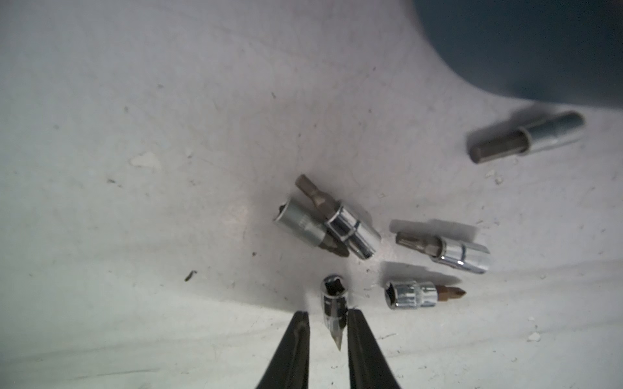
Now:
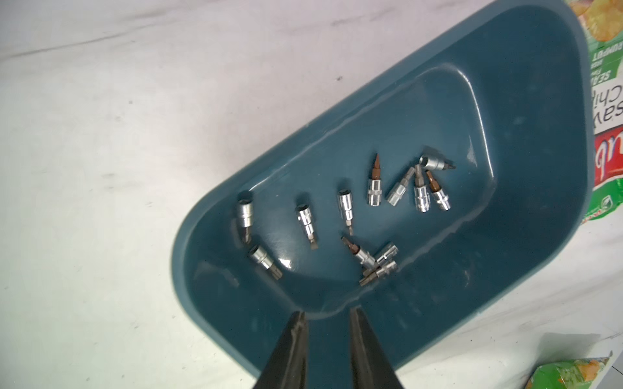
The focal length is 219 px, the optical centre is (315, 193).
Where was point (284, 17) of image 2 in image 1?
out of view
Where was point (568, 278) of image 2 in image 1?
out of view
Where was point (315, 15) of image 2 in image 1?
out of view
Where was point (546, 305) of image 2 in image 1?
out of view
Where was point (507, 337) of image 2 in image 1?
out of view
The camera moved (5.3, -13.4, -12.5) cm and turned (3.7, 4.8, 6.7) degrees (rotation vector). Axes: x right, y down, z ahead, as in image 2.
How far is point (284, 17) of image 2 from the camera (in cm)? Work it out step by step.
Match in image 1: out of view, so can't triangulate
Estimated depth: about 13.2 cm
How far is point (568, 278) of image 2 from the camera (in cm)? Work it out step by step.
Match in image 1: out of view, so can't triangulate
Estimated depth: about 26.7 cm
